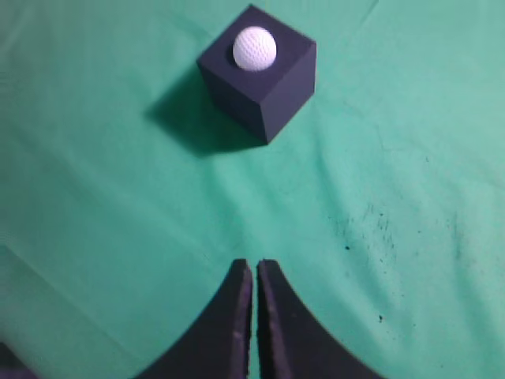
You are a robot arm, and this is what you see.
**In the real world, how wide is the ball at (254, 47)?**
About 4.0cm.

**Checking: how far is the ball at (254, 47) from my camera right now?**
Around 35.0cm.

